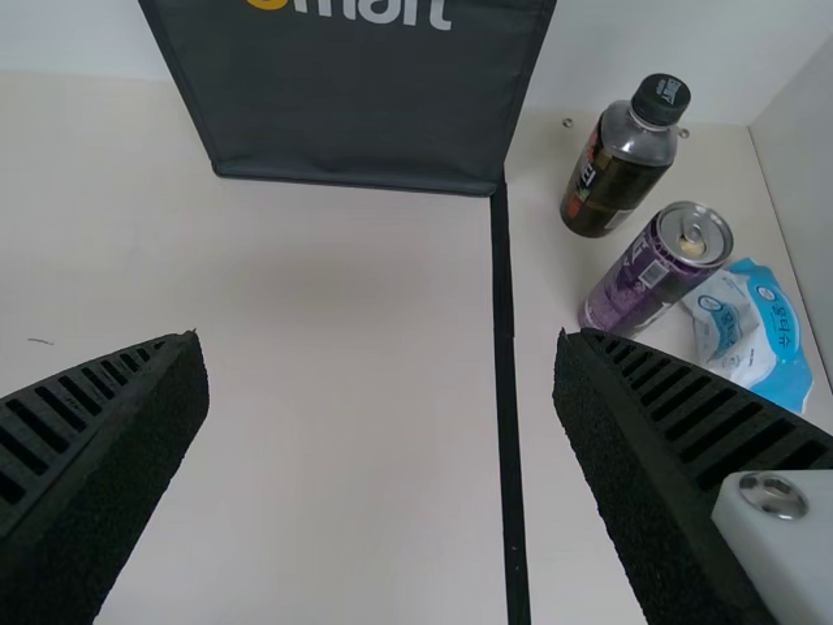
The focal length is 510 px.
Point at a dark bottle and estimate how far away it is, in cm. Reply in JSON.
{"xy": [622, 163], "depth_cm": 43.0}
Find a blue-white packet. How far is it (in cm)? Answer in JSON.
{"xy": [749, 326], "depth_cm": 42.8}
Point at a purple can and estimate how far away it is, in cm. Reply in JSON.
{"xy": [657, 266], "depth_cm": 35.9}
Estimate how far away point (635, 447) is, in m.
0.077
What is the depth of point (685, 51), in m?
0.534
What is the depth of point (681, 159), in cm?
58.6
